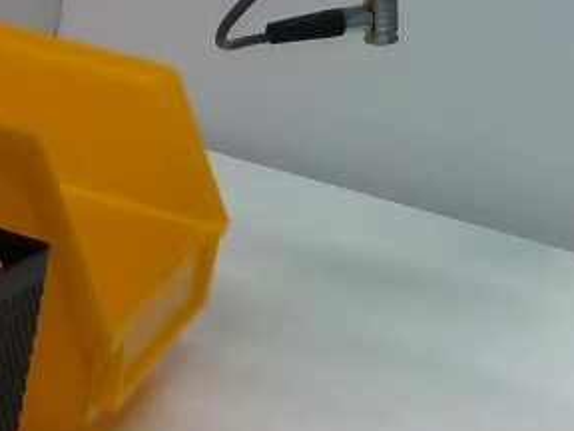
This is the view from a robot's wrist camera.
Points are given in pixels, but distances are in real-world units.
What is the Euclidean distance between the point at x=188, y=374 and the point at x=419, y=150?
Answer:
0.371 m.
Say the depth of the point at x=156, y=380.
Answer:
0.502 m.
Checking: how far is the point at x=18, y=6 from the point at x=449, y=316?
Answer:
0.378 m.
Can you estimate how far the point at x=535, y=324 is from the point at x=108, y=280?
Answer:
0.246 m.
